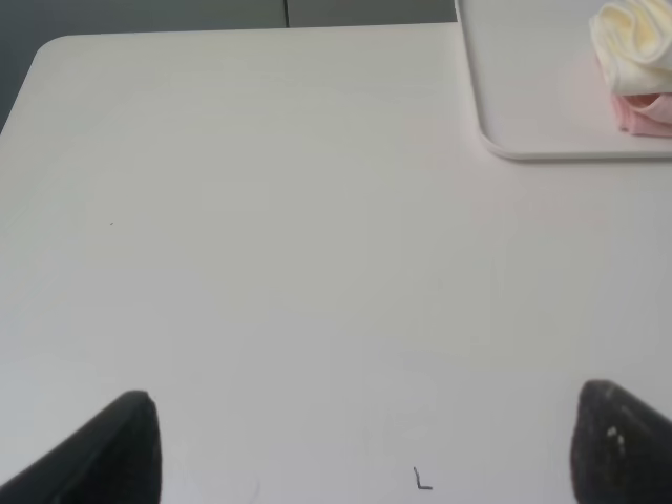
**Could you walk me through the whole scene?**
A mostly bare, pale tabletop fills the view, with a white tray at the upper right holding a cream cloth on top of a pink one. Two dark, blurry gripper tips poke in at the lower left and lower right corners. A small dark L-shaped mark sits on the table near the bottom edge, and a dark grey area lies beyond the table's far edge.

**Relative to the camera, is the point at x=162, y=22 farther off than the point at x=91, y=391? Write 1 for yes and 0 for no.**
1

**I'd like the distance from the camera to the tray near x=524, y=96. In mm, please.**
That's 567 mm.

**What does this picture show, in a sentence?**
It shows a nearly empty white table seen from between two dark gripper fingers, with some cloths on a tray in the far right corner.

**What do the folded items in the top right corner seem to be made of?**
They seem to be made of soft fabric.

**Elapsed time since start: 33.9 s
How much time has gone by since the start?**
33.9 seconds

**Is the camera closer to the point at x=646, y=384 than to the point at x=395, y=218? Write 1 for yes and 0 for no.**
1

